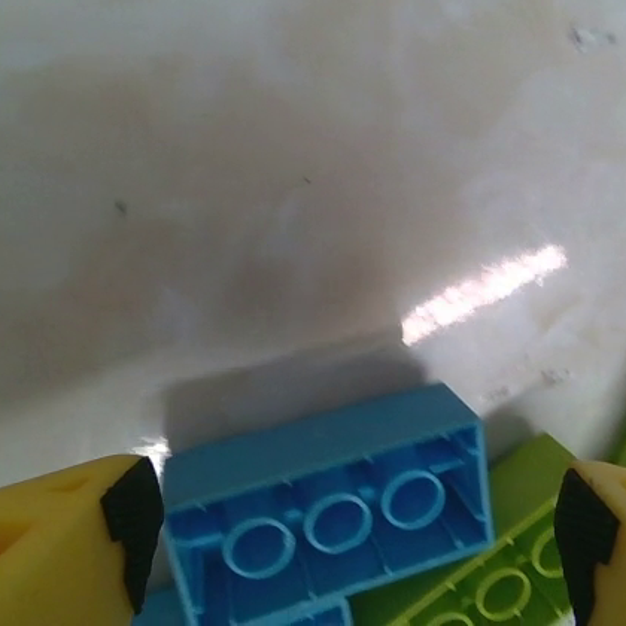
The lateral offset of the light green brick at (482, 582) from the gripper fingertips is 2.8 centimetres to the right.
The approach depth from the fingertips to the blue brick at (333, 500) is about 1.5 centimetres.
